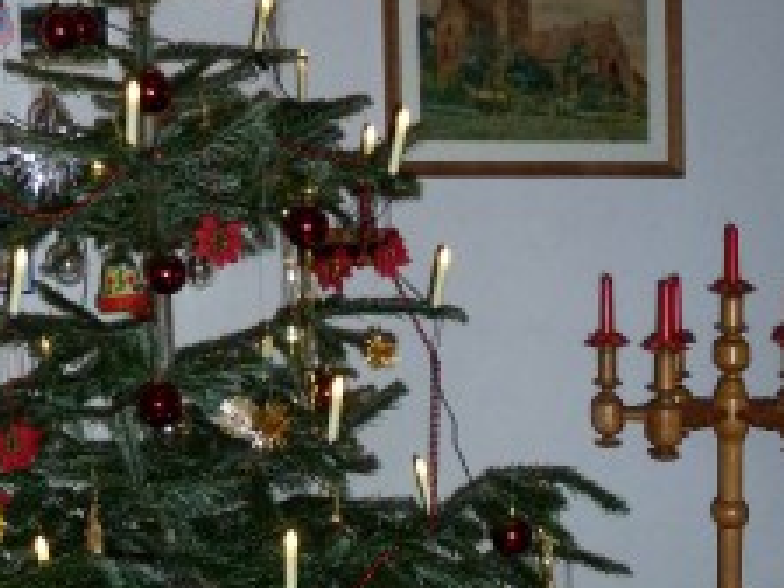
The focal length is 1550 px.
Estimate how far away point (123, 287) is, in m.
2.240
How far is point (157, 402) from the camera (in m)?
2.099
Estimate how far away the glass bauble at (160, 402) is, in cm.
213.0
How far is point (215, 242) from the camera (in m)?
2.146
